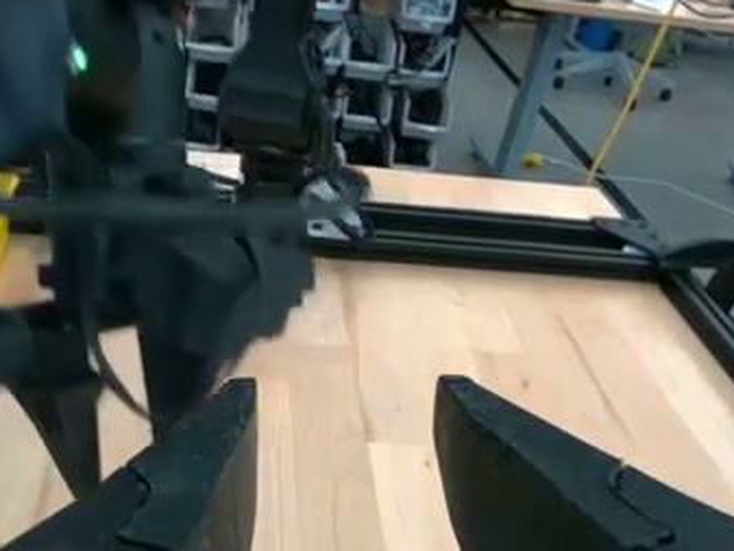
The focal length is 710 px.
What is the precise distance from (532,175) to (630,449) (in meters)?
2.461

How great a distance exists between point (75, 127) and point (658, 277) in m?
0.578

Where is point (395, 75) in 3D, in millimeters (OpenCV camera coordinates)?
(75, -595, 2120)

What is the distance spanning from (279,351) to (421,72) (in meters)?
1.775

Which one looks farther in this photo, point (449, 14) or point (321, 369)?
point (449, 14)

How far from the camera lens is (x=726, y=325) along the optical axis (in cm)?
60.4

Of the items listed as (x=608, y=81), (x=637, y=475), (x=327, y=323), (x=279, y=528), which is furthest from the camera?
(x=608, y=81)

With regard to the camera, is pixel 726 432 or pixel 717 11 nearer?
pixel 726 432

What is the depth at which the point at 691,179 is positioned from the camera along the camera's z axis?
120.95 inches

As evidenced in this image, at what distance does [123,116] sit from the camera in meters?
0.234

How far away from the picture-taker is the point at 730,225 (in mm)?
2786

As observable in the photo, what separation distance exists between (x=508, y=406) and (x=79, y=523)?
0.188 feet

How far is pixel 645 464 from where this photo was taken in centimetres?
47.9

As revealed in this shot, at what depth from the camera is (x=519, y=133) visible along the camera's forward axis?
8.783 ft

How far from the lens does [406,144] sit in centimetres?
231.1

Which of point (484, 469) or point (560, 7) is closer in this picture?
point (484, 469)

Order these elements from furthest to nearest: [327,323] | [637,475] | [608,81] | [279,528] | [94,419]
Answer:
[608,81], [327,323], [279,528], [94,419], [637,475]

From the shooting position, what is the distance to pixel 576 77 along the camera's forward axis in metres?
3.797

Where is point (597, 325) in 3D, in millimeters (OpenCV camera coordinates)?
(185, 41, 599)

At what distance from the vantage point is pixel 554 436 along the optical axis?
8.5 centimetres

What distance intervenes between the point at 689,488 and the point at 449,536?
0.171m

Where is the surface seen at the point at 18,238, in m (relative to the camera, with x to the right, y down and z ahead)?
(-0.287, -0.031, 0.545)

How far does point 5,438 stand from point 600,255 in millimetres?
513
